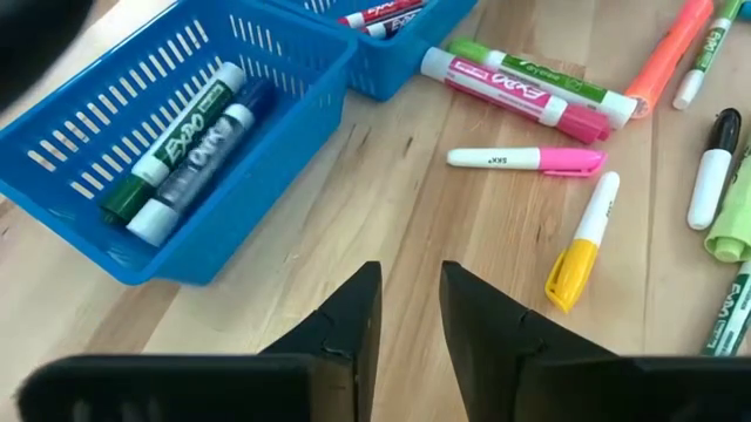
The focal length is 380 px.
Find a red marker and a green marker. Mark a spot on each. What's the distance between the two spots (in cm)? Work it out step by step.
Red marker: pixel (387, 25), depth ≈ 27.4 cm
Green marker: pixel (577, 92), depth ≈ 22.7 cm
Gap in the image plane ≈ 13.0 cm
Depth gap = 27.4 - 22.7 = 4.7 cm
Total distance = √(gap in the image plane² + depth gap²) = √(13.0² + 4.7²) = 13.8 cm
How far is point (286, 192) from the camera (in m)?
0.218
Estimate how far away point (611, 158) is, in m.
0.222
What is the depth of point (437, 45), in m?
0.270
